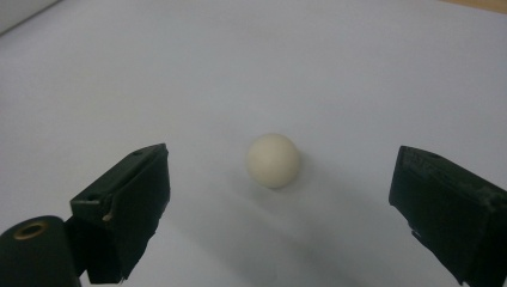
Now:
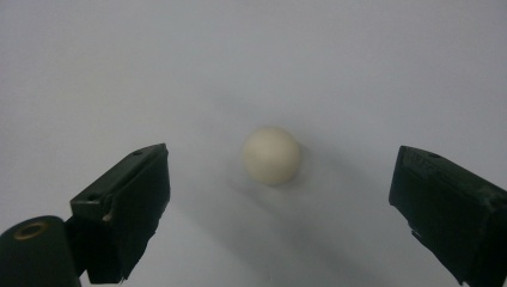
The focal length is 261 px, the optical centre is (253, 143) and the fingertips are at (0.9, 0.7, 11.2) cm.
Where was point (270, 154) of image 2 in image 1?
[272, 158]
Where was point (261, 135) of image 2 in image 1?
[264, 141]
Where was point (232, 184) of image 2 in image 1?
[235, 188]
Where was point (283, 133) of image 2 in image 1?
[286, 140]
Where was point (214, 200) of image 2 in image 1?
[218, 203]
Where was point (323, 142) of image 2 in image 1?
[323, 150]
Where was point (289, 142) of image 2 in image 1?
[291, 149]
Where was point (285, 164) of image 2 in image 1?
[286, 168]
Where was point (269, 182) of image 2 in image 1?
[271, 185]
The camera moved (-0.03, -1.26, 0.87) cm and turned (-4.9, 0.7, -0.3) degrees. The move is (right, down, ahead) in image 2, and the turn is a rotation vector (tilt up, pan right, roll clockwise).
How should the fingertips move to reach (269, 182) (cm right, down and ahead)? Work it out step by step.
Same point in image 1: (271, 185)
Lens distortion: small
Without the rotation = (271, 185) rotated by (4.9, -0.7, 0.3) degrees = (267, 162)
Shift in y = 162 - 182 = -20 px
Pixels from centre = 162 - 143 = 19 px
Depth = (focal length · move down - pixels from centre · move ahead) / shift = (261 · (-1.26) - 19 · 0.87) / (-20) = (-328.86 - 16.53) / (-20) = -345.39 / (-20) = 17.3 cm
Right of the camera = (x - centre x) · depth / focal length = (269 - 253) · 17.3 / 261 = 1.1 cm
Down from the camera = (y - centre y) · depth / focal length = (182 - 143) · 17.3 / 261 = 2.6 cm
Offset = (right, down, depth) - fingertips = (1.1, 2.6, 17.3) - (0.9, 0.7, 11.2) = (0.2, 1.9, 6.1) cm
Would closing now pinch that exact spot? no
